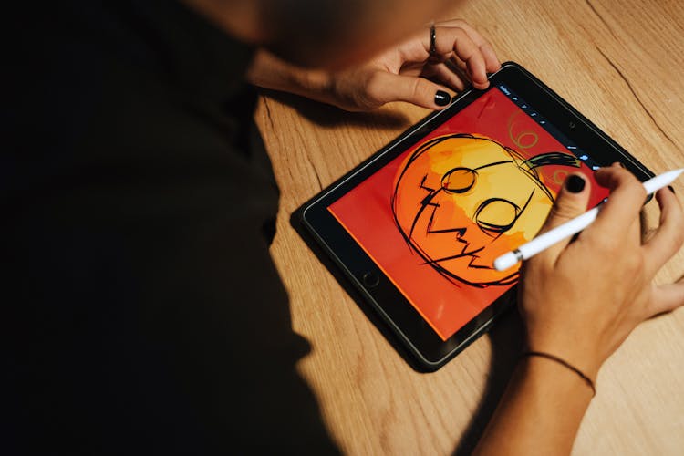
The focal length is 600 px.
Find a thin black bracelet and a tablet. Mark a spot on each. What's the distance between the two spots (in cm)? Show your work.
Thin black bracelet: pixel (564, 364), depth ≈ 44.8 cm
Tablet: pixel (458, 210), depth ≈ 51.0 cm
Gap across the image ≈ 13.6 cm
Depth gap = 51.0 - 44.8 = 6.2 cm
Total distance = √(gap across the image² + depth gap²) = √(13.6² + 6.2²) = 14.9 cm
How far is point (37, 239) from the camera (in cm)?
29.7
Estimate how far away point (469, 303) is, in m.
0.484
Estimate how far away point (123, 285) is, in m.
0.304
